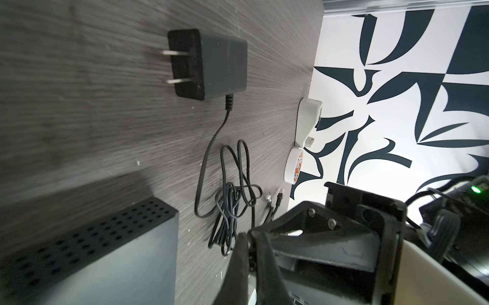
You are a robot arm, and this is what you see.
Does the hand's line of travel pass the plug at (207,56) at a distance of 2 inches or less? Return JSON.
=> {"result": false}
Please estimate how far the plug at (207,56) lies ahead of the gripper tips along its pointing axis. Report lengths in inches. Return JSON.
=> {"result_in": 1.8}
